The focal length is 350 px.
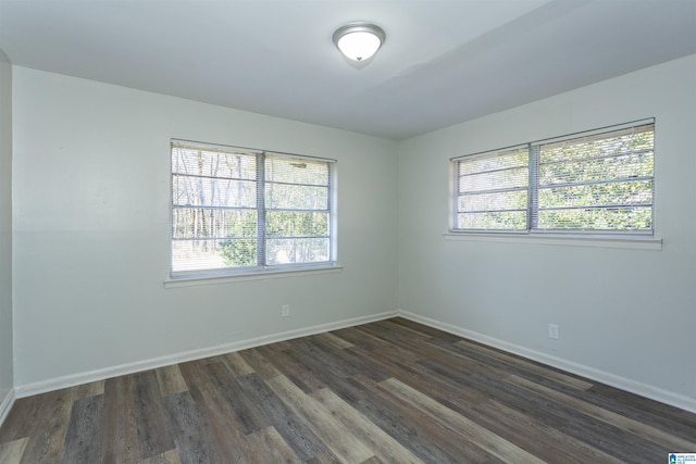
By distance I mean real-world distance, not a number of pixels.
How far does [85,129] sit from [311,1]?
2.25m

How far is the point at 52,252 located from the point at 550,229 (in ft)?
14.1

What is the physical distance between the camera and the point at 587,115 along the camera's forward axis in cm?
293

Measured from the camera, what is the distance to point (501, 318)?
11.9 ft

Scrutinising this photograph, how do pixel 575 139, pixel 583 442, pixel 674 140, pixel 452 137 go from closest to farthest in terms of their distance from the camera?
pixel 583 442 → pixel 674 140 → pixel 575 139 → pixel 452 137

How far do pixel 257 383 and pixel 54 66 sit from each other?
2906 mm

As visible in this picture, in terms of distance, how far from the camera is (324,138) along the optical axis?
13.7 feet

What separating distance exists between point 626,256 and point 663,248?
9.2 inches

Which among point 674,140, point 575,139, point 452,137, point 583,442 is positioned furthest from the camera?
point 452,137

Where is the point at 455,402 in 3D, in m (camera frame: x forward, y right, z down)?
(2.55, 0.79, 1.26)

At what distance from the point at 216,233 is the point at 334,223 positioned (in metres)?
1.41

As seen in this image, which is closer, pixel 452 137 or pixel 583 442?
pixel 583 442

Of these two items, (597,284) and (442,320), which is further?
(442,320)

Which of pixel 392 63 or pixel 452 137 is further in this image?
pixel 452 137

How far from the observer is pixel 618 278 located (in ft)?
9.14

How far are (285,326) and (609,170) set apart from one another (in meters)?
3.45

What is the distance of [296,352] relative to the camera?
3516mm

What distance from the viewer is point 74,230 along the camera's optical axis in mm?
2811

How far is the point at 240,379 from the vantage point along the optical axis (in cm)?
291

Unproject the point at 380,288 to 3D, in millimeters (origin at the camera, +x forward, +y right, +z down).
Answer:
(4738, 440, 776)

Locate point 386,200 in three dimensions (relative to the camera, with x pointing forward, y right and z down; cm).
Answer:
(476, 53, -43)

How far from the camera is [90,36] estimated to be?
7.16 feet

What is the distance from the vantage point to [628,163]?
9.09ft
